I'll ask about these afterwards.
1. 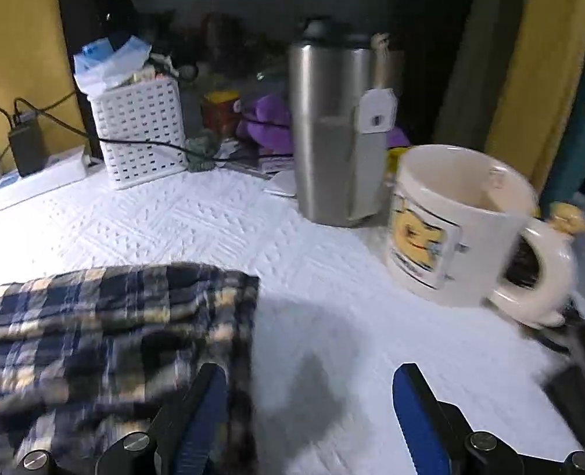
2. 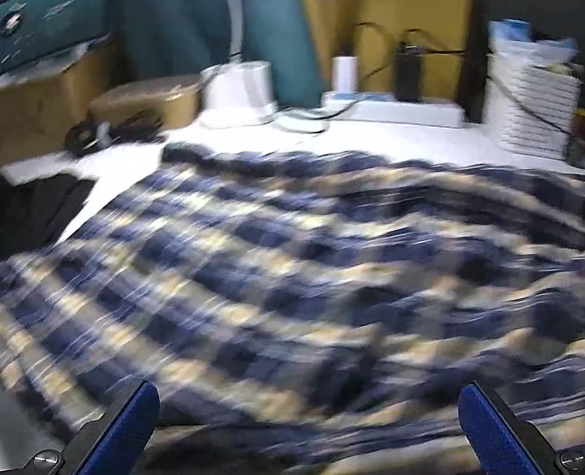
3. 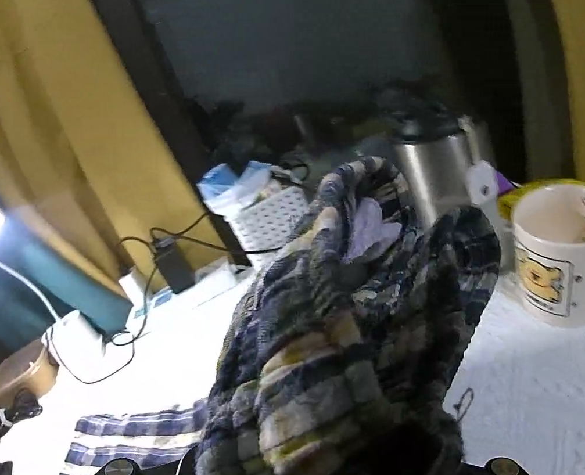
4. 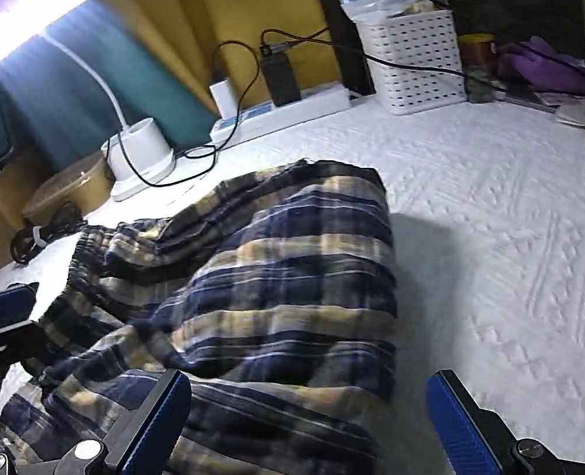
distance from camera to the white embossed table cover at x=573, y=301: 146 mm
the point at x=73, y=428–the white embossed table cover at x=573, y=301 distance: 262 mm
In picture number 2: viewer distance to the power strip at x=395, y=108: 435 mm
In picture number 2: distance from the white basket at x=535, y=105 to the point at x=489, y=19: 139 mm
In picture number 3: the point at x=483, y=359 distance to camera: 236 mm
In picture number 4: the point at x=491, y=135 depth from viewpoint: 287 mm
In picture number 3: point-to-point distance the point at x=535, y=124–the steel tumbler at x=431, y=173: 408 mm
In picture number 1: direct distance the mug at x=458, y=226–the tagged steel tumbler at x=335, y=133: 107 mm
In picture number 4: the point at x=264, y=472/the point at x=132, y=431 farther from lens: the point at x=264, y=472
